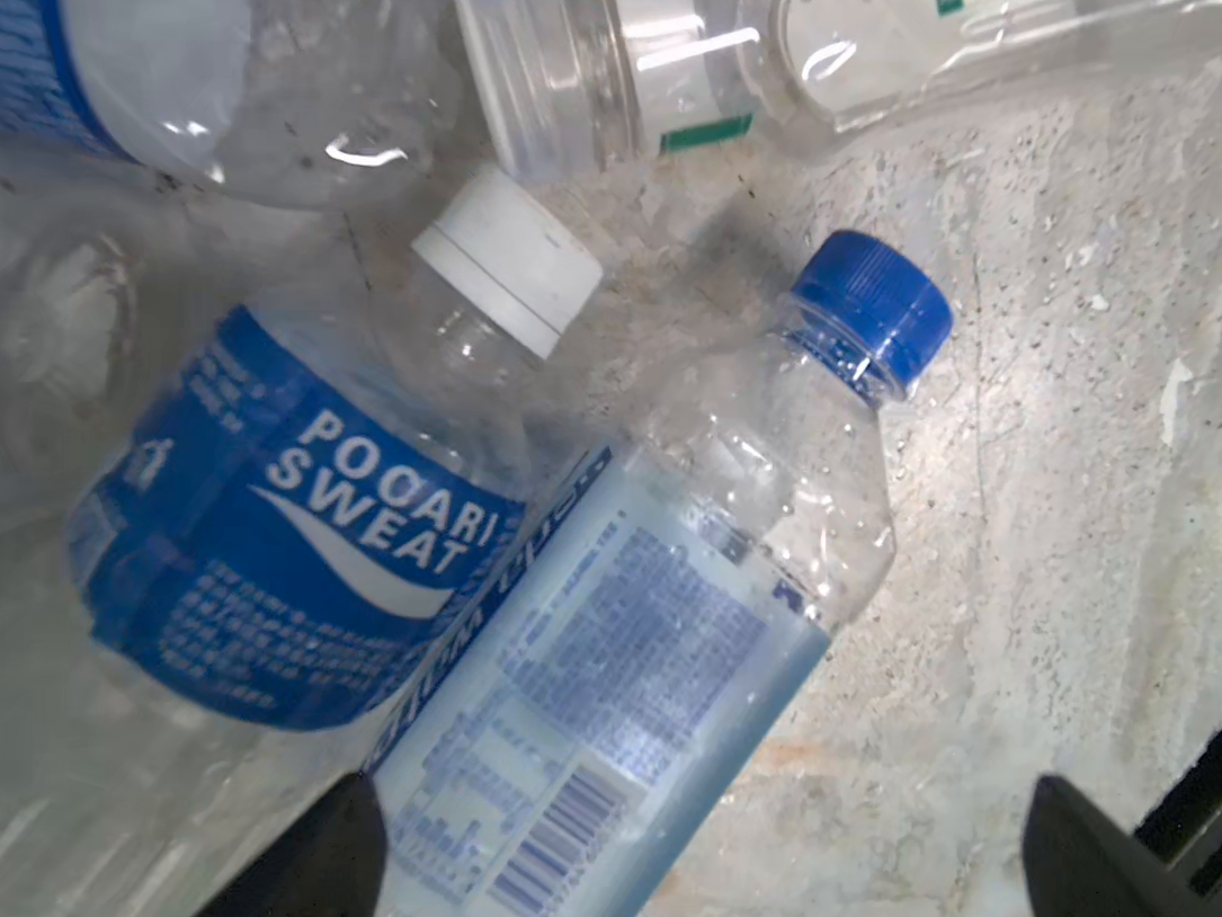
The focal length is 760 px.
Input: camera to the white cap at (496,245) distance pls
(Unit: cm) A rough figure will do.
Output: around 13cm
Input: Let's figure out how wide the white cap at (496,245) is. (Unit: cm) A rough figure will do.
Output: around 2cm
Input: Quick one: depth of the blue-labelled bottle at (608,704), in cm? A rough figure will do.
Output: around 13cm
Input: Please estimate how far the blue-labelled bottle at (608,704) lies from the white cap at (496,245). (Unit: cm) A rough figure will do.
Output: around 8cm
